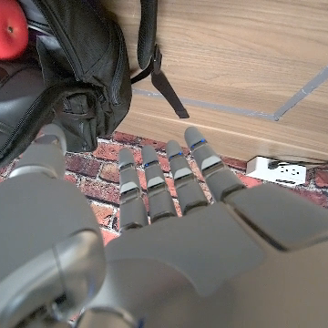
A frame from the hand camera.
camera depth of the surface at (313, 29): 28.4 cm.
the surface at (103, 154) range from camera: 70.3 cm.
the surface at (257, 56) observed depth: 33.3 cm.
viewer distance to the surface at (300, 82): 36.5 cm.
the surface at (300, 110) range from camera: 43.0 cm.
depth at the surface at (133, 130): 68.8 cm.
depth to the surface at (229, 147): 65.3 cm.
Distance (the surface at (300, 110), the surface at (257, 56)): 16.1 cm.
